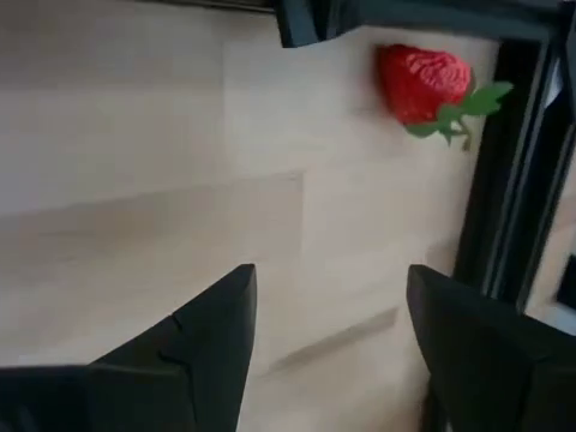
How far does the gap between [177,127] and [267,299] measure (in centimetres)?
7.9

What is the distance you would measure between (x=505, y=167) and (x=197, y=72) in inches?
6.44

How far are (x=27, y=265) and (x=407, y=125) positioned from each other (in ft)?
0.441

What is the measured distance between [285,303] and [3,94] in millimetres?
119

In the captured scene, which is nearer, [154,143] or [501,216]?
[154,143]

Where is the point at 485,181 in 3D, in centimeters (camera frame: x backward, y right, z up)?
(-20.9, 10.9, 1.9)

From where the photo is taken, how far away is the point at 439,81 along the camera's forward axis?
13.4 centimetres

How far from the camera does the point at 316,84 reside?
140 millimetres

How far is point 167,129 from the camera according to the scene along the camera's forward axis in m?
0.117

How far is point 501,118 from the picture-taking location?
19.5 cm

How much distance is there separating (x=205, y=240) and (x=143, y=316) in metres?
0.033

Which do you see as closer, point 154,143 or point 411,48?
point 154,143

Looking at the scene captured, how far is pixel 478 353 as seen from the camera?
0.232 ft

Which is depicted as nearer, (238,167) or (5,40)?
(5,40)

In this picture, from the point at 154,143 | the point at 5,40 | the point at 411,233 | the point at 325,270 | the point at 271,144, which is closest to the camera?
the point at 5,40

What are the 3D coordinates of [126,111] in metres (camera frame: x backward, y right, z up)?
(-0.110, -0.045, 0.029)

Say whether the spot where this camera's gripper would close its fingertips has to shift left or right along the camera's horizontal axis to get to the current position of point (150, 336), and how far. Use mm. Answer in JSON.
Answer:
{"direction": "left", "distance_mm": 39}

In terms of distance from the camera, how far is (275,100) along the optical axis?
0.133m

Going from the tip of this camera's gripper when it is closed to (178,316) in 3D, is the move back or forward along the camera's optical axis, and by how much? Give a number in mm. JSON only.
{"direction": "back", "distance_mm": 34}

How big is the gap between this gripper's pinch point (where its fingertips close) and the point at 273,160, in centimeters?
5.5

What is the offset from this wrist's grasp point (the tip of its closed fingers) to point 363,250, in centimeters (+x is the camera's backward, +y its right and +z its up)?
(-7.6, 2.0, 0.2)

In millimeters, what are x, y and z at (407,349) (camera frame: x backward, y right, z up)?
(-239, 74, -83)

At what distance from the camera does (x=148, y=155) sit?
0.384 ft

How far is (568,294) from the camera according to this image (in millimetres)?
517

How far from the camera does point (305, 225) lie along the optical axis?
0.524 feet

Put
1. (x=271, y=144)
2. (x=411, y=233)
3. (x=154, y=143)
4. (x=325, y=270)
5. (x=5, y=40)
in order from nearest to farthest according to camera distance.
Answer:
(x=5, y=40)
(x=154, y=143)
(x=271, y=144)
(x=325, y=270)
(x=411, y=233)

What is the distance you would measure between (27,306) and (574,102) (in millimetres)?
259
